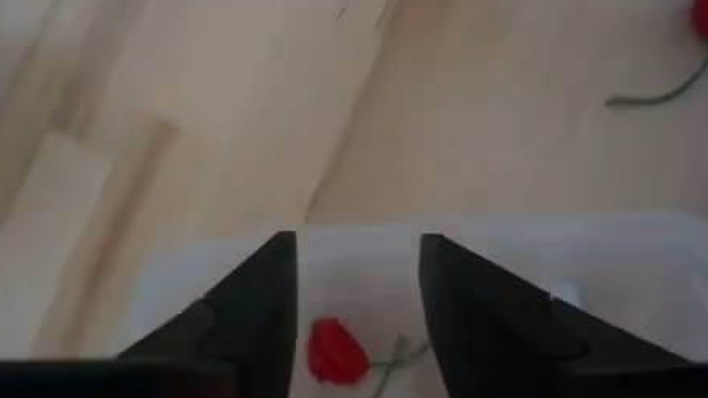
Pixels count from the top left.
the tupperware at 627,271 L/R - Right.
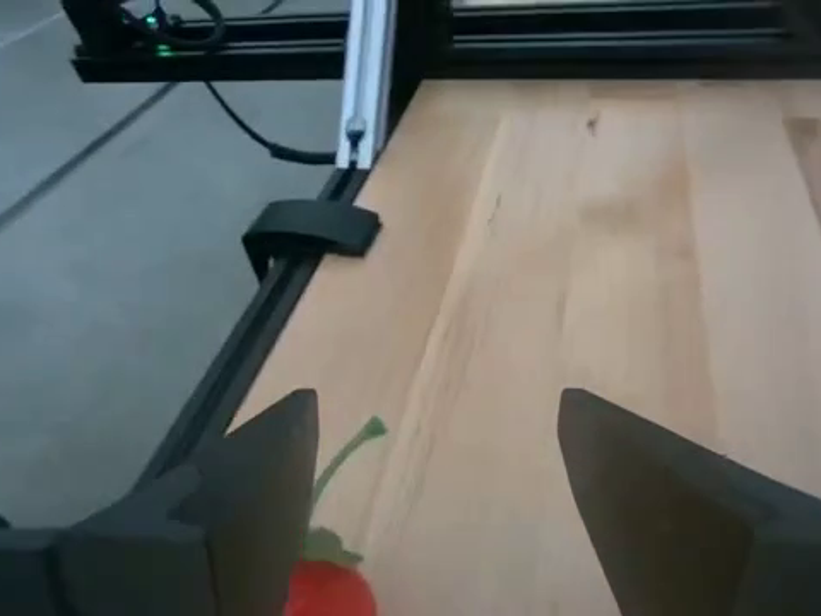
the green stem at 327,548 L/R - Left.
